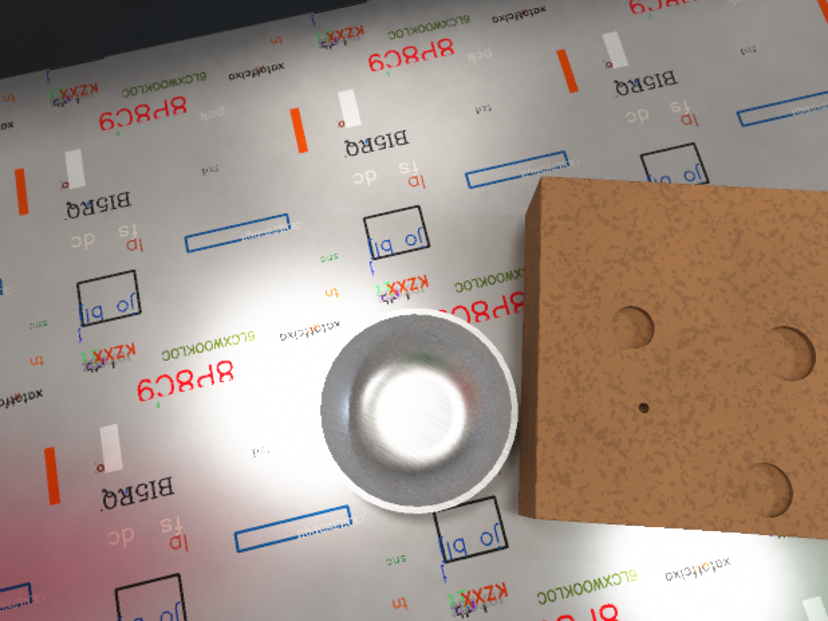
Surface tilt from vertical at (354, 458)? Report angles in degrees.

37

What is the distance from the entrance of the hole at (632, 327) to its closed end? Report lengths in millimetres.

4

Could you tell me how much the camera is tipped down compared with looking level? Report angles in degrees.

76

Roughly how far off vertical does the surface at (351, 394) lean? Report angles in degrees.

47

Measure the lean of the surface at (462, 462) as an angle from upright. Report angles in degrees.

46

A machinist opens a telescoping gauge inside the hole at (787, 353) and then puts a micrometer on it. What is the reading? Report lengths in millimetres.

26

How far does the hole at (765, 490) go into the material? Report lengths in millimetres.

3

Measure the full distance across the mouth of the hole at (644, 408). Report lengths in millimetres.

5

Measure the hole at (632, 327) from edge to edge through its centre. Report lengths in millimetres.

20

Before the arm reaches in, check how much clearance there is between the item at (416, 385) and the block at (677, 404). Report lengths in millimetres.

6

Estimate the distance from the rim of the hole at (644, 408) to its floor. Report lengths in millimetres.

8

